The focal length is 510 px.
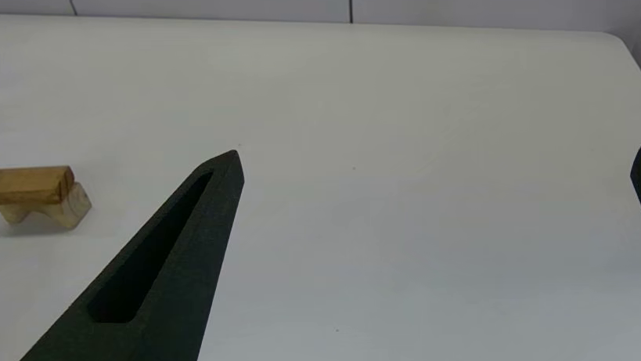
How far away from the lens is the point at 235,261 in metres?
0.38

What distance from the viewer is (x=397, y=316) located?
327 mm

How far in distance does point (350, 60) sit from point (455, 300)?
0.34 meters

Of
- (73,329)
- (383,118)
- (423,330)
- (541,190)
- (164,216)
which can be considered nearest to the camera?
(73,329)

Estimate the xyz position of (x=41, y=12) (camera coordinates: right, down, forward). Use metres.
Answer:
(-0.370, -0.224, 0.734)

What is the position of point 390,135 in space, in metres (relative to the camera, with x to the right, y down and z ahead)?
(0.067, -0.043, 0.473)

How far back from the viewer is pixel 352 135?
1.564ft

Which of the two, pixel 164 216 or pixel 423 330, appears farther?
pixel 423 330

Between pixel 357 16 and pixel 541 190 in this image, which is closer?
pixel 541 190

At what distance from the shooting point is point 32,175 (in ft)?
1.33

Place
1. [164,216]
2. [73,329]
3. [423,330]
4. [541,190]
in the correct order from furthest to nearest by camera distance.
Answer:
[541,190] > [423,330] > [164,216] > [73,329]

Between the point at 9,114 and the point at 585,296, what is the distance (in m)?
0.56

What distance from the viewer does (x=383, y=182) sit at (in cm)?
42.6

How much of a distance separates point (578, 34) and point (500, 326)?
17.50 inches

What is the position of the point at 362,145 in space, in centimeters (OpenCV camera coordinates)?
(4.0, -3.2, 46.5)

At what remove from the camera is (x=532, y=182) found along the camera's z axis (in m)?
0.41

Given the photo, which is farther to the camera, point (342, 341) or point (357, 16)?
point (357, 16)

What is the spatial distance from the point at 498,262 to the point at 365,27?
394 millimetres

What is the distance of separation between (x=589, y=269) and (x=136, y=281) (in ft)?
1.09

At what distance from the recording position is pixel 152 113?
0.54 m

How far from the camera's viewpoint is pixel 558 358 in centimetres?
29.0

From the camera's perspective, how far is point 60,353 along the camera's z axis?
3.01 inches
